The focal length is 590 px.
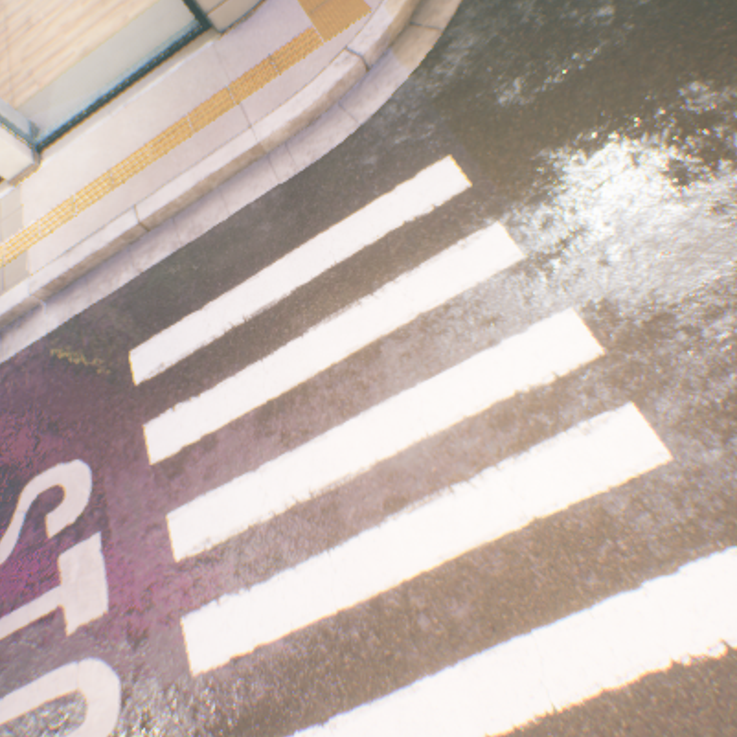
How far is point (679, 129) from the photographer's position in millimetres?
3960

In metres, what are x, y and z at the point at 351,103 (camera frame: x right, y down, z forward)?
(-0.15, -2.36, 4.96)

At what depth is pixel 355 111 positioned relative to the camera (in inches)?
194

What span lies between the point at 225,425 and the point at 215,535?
30.3 inches

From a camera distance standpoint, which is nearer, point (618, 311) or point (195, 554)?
point (618, 311)

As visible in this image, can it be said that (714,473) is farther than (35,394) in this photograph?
No

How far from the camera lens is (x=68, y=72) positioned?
21.3 ft

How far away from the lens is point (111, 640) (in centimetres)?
428

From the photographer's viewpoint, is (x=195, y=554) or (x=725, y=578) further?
(x=195, y=554)

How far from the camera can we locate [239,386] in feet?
14.8

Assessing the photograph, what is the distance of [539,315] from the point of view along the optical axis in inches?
155

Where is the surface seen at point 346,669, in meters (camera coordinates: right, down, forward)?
(-0.16, 1.71, 3.73)

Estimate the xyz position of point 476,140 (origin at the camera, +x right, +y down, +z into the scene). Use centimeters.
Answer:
(81, -176, 445)

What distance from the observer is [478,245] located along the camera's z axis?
4196 mm

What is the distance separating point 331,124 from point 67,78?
3.97m

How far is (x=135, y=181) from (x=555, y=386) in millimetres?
4235

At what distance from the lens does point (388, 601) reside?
3752 millimetres

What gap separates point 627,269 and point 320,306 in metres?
2.07

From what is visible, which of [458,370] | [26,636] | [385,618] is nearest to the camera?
[385,618]

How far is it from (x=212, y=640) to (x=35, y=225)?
445cm

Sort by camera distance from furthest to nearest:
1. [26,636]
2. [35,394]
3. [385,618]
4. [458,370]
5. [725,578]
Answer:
1. [35,394]
2. [26,636]
3. [458,370]
4. [385,618]
5. [725,578]

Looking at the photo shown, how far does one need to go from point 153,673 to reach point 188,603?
48 cm

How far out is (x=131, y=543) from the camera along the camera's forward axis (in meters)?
4.45
